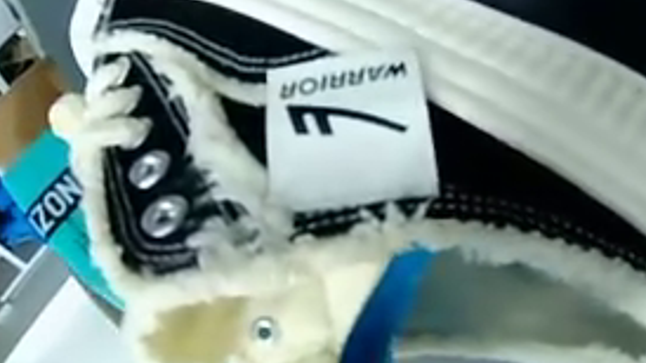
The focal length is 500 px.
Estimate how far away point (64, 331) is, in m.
3.250
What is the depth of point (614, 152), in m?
0.100
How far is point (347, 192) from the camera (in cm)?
10.6
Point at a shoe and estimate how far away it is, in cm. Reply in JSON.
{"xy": [562, 189], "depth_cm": 10.0}
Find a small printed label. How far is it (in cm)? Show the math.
Pixel: (347, 114)
Endpoints: (268, 141), (427, 120)
Size in the image = √((427 - 268)² + (141 - 120)²) = 160 px
True size ≈ 3.6 cm
Depth = focal length × true size / size in the image = 500 × 3.6 / 160 = 11.2 cm
